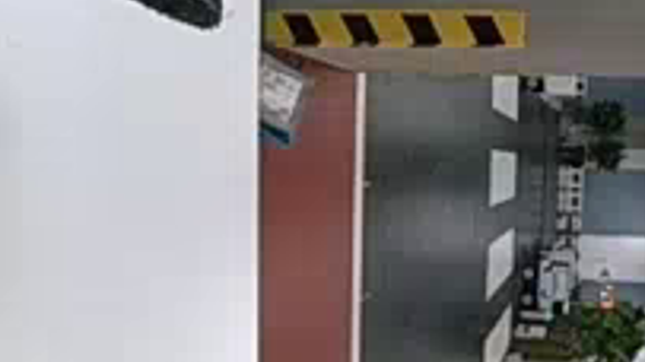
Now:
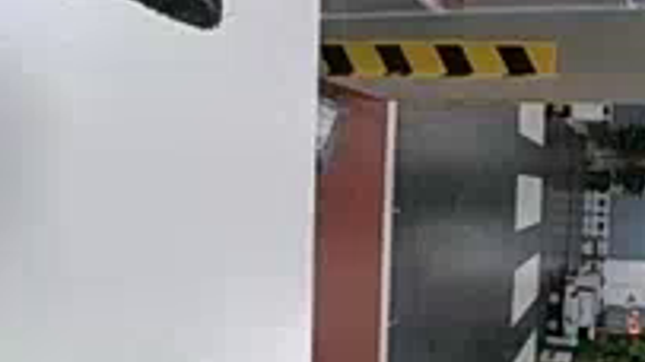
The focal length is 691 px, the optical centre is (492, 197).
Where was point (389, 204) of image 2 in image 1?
[359, 179]
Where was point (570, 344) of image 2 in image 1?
[544, 318]
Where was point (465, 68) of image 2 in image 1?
[433, 38]
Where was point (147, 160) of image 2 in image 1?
[55, 105]
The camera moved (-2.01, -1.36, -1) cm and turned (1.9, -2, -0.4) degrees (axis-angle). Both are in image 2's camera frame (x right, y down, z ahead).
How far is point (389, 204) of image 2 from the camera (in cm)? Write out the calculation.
Match in image 1: (359, 179)
Lens distortion: small
With the camera's turn undone = (359, 179) rotated by (-1.9, 2, 0.4) degrees = (384, 201)
Shift in x = 384 - 389 = -5 px, too small to triangulate
Estimated depth ~ 309.2 cm
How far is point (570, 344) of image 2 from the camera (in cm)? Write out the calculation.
Match in image 1: (544, 318)
Lens distortion: small
With the camera's turn undone = (544, 318) rotated by (-1.9, 2, 0.4) degrees = (568, 343)
Shift in x = 568 - 570 = -2 px, too small to triangulate
Estimated depth ~ 913.1 cm
